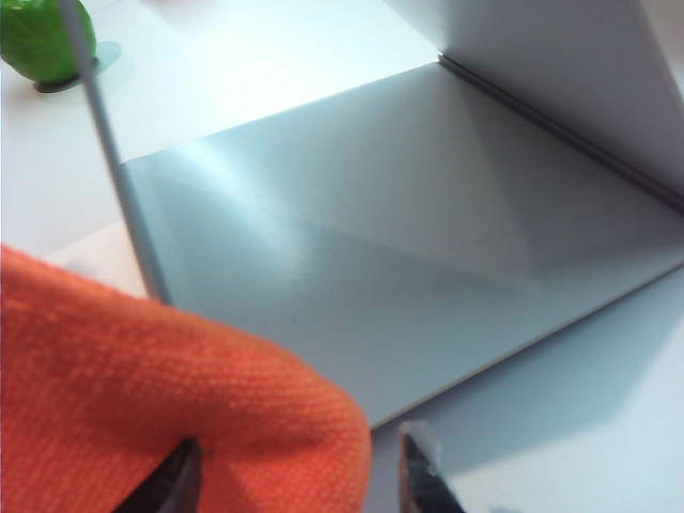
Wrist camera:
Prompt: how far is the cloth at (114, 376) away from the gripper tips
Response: 1.5 inches

